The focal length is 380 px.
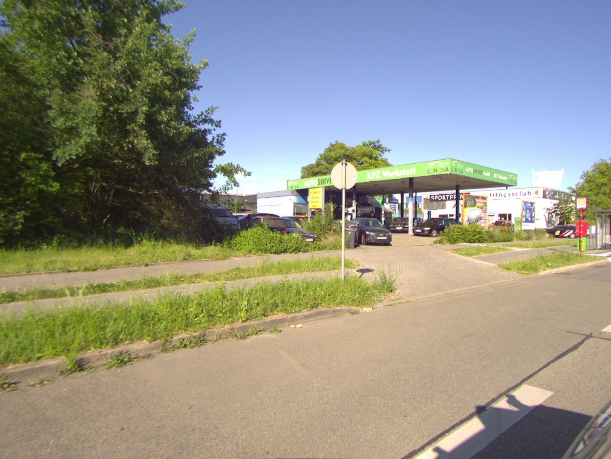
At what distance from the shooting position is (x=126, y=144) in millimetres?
11842

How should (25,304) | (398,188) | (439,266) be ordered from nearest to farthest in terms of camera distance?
(25,304) < (439,266) < (398,188)

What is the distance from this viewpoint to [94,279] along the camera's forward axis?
8.74 meters

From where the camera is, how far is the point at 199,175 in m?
13.5

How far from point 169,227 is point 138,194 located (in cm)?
251

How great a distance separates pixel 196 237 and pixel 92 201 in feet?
21.9

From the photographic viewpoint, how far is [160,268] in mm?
10701

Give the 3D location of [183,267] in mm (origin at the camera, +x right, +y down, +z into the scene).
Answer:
(-3556, 1062, 11050)

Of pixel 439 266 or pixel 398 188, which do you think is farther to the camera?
pixel 398 188

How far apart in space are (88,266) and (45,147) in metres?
3.96

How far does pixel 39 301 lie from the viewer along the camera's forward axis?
6547 mm

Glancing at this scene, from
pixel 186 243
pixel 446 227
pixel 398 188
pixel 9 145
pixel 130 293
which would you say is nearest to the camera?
pixel 130 293

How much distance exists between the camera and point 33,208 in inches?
443

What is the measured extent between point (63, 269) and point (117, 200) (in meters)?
12.2

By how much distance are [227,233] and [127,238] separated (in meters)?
5.10

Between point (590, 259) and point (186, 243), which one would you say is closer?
point (186, 243)

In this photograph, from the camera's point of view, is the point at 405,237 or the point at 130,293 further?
the point at 405,237

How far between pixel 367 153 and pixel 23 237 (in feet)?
178

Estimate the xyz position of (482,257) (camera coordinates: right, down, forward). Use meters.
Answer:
(8.15, 1.23, 17.51)

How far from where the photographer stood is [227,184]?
1709cm

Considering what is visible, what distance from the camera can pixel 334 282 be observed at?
26.1 ft

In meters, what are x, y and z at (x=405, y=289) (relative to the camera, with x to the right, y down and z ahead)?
(2.40, 1.38, 9.10)

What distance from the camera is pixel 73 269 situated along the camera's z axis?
9.60 meters
